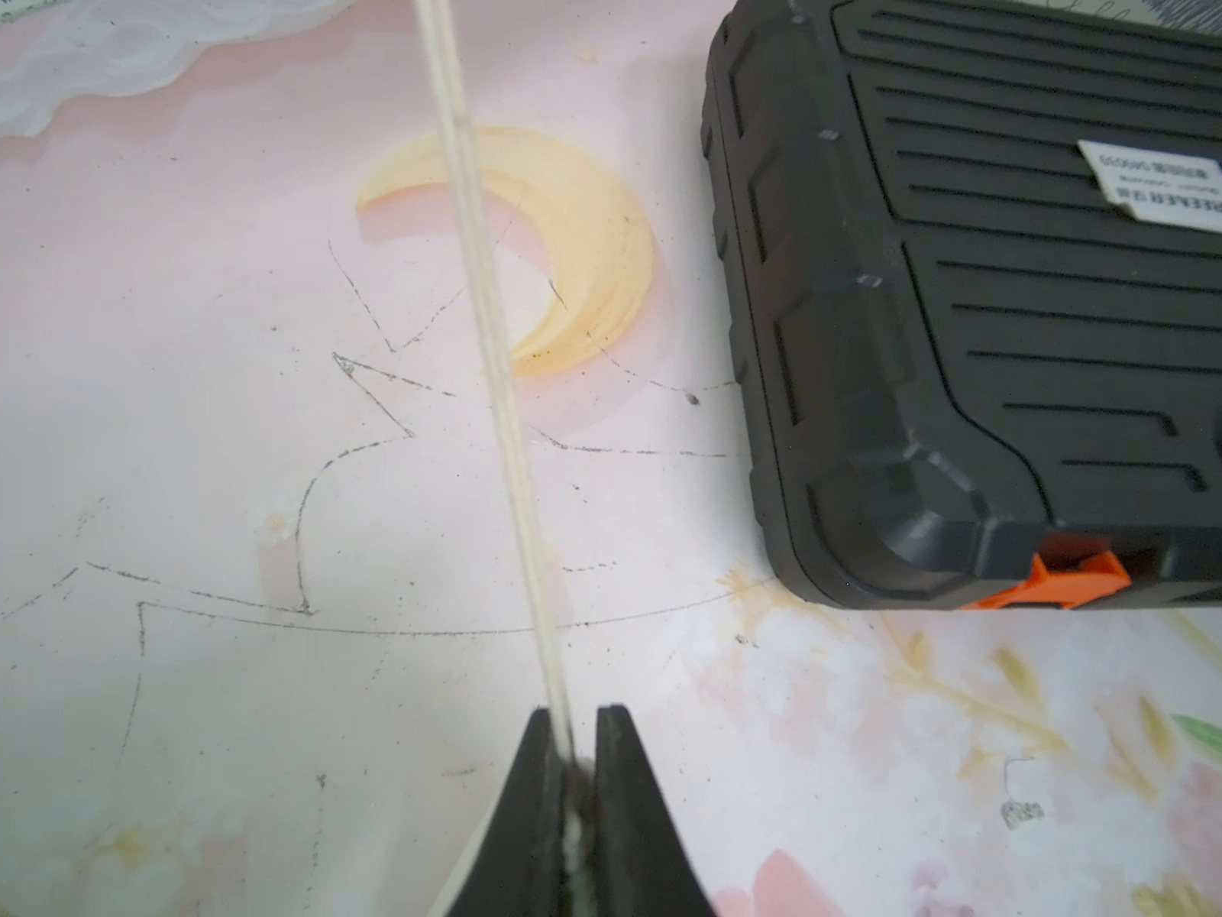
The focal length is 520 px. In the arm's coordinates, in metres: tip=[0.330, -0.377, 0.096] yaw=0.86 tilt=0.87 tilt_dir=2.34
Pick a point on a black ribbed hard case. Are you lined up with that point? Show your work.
Black ribbed hard case: pixel (1008, 317)
Going straight down, the gripper lands at: (553, 708)
Error right in the picture ≈ 0.149 m
Error up in the picture ≈ 0.114 m
Picture right, in the arm's axes = (cos(yaw), sin(yaw)) = (cos(0.86), sin(0.86)) = (0.652, 0.758)
Picture up, in the arm's axes = (-sin(yaw), cos(yaw)) = (-0.758, 0.652)
Move = error right × picture right + error up × picture up = 0.149 × (0.652, 0.758) + 0.114 × (-0.758, 0.652) = (0.011, 0.187) m
Goal = tip + move = (0.330, -0.377) + (0.011, 0.187) = (0.341, -0.190) m
Length of the move = √(0.011² + 0.187²) = 0.187 m
Lined up (within 0.02 m)? 0.187 ≥ 0.02, so no
